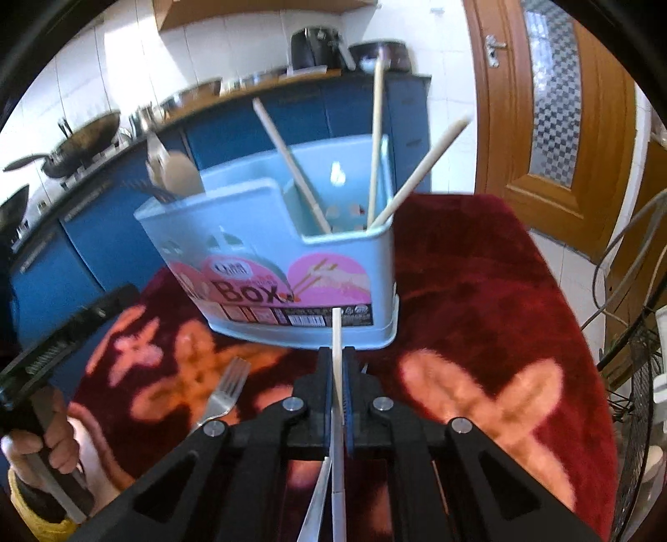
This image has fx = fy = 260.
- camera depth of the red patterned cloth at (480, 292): 217 millimeters.
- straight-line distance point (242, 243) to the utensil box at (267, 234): 19 millimeters.
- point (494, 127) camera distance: 918 millimeters.
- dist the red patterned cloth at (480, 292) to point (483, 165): 1319 millimeters.
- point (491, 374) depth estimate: 160 millimeters.
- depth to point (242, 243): 141 millimeters.
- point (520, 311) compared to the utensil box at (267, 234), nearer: The utensil box at (267, 234).
